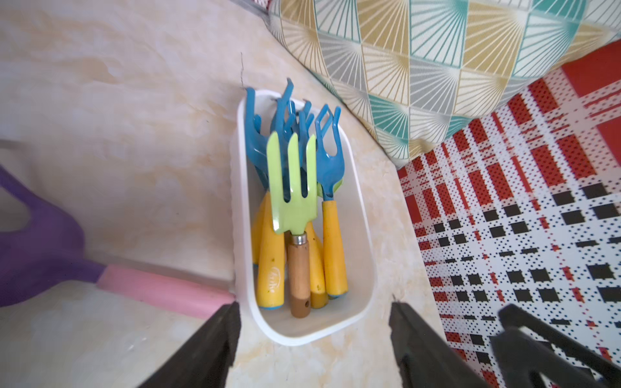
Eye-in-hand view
**Question:** How would the gripper need to translate, in its own coordinates, for its tips to touch the white storage box at <326, 316> in m? A rough figure will do.
**Answer:** Right: 0.01m, down: 0.13m and forward: 0.09m.

**Question:** Give me the depth of the yellow handle at <337, 288>. Use m. A rough figure will do.
**Answer:** 0.24m.

**Question:** Camera view: the yellow handle at <337, 288> left or right of the gripper?
**Answer:** Right.

